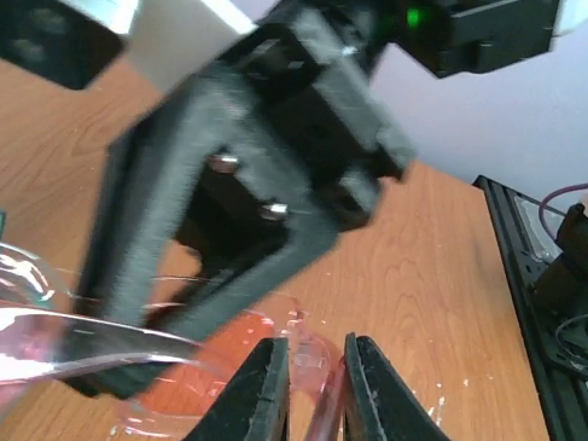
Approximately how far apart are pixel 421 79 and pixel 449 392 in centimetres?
51.5

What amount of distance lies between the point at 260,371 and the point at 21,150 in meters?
0.464

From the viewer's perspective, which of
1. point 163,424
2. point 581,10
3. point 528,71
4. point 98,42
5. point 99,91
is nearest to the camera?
point 98,42

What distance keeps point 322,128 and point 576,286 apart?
48.8cm

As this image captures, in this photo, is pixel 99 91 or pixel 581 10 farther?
pixel 99 91

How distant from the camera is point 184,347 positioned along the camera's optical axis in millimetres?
124

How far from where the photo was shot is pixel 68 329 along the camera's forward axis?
0.350ft

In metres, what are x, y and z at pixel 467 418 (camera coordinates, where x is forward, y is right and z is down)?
(0.397, 0.145, 0.165)

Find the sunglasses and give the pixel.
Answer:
[192, 369]

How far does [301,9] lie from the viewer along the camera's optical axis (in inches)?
5.03

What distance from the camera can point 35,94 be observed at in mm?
534

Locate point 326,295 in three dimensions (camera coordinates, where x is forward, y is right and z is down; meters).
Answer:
(0.452, 0.031, 0.070)

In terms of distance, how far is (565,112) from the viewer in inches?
29.19

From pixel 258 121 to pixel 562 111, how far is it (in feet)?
2.506

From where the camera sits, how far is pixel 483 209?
0.728 meters

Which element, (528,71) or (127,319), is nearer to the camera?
(127,319)

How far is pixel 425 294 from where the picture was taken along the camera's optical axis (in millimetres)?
508

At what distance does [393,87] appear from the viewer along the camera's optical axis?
770 mm
